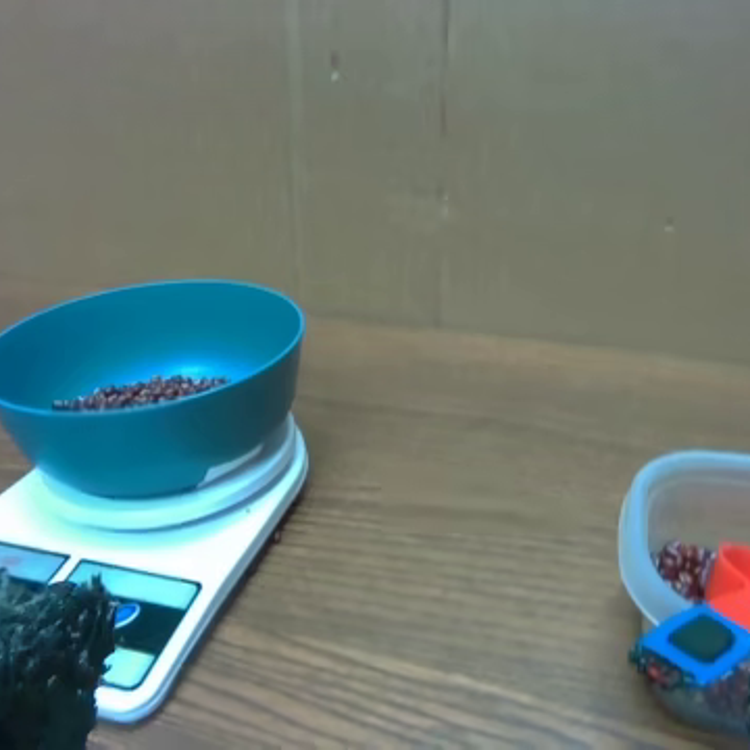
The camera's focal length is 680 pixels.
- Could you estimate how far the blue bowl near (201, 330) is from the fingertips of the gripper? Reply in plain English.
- From the end effector fingertips to the blue bowl it is 38.9 centimetres.
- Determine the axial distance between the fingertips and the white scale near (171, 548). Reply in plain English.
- Looking down the gripper's axis, the fingertips are behind the white scale by 19.5 centimetres.
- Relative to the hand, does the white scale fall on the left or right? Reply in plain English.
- The white scale is positioned to the gripper's left.
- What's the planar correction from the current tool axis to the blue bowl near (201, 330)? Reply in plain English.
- To line the gripper up with the blue bowl near (201, 330) in its own frame, it should move 16.2 centimetres left and 8.8 centimetres down.
